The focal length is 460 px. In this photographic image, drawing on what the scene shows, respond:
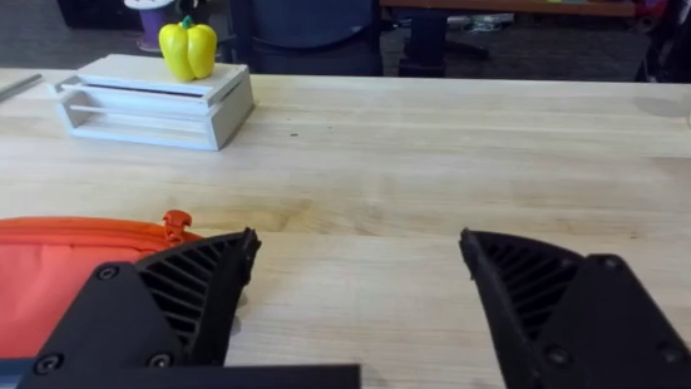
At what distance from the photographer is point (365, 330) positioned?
33.2cm

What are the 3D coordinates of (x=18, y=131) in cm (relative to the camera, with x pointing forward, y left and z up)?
(54.4, 38.3, 7.4)

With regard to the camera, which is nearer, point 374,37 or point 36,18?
point 374,37

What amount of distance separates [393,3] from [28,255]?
130.1 cm

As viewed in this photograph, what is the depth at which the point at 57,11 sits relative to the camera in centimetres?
348.8

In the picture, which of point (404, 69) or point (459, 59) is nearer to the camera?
point (404, 69)

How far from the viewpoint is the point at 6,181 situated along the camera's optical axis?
0.472 metres

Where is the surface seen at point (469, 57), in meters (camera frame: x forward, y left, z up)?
(2.879, -0.783, 0.867)

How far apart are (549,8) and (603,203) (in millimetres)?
1064

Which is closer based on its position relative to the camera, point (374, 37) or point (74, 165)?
point (74, 165)

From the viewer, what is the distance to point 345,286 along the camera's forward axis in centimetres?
36.3

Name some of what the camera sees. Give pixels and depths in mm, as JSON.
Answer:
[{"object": "bag", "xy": [36, 277], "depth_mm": 276}]

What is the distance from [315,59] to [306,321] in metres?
1.264

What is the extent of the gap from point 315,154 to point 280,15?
39.83 inches

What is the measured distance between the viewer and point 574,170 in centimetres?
47.1

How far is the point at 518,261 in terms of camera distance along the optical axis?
0.148m

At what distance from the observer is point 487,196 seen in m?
0.442

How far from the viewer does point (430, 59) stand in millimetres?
1511
